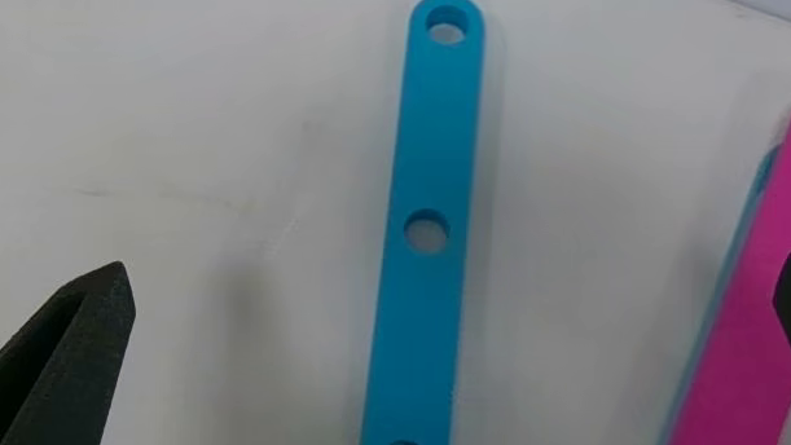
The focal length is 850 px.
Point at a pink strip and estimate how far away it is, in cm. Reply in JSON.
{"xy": [752, 375], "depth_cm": 17.2}
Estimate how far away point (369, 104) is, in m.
0.198
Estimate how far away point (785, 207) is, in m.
0.181
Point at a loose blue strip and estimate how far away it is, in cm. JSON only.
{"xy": [416, 336], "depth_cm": 17.7}
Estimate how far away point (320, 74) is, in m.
0.199
